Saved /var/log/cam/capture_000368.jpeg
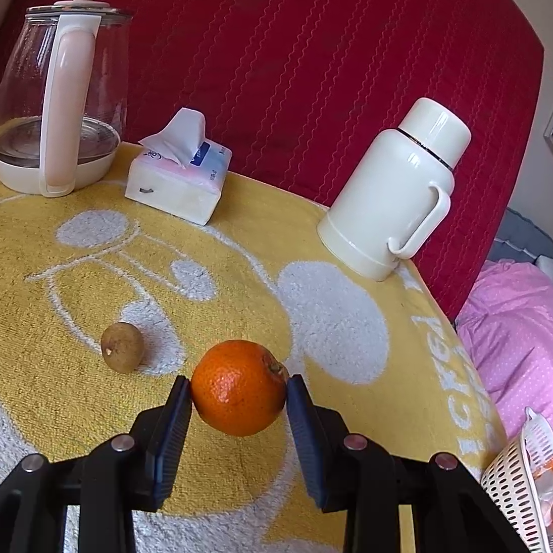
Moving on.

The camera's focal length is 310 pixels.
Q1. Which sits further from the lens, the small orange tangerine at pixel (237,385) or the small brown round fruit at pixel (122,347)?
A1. My answer is the small brown round fruit.

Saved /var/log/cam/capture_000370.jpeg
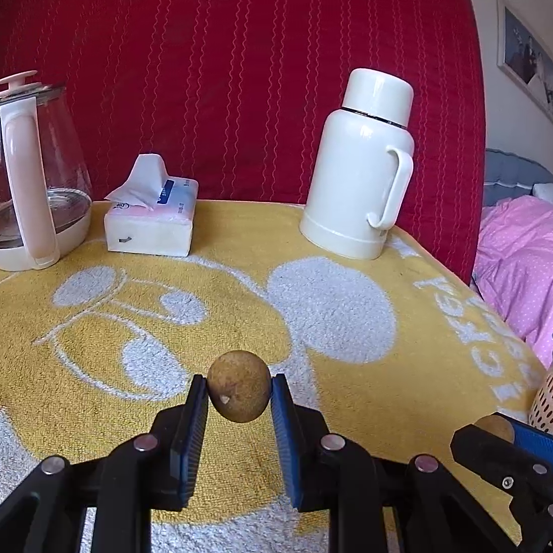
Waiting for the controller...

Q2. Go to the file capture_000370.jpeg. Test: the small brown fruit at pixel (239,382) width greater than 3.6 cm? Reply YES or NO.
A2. NO

